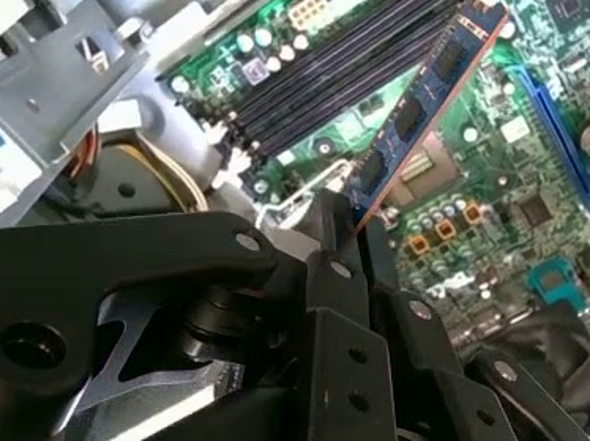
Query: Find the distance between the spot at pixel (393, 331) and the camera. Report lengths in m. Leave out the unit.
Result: 0.11
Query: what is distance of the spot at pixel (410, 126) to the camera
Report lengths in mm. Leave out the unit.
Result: 150
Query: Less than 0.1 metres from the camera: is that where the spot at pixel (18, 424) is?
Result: yep
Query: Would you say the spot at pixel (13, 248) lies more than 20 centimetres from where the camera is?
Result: nope
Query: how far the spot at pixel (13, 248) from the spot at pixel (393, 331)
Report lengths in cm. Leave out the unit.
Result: 6
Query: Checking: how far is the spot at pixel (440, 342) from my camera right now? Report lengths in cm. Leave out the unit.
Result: 11
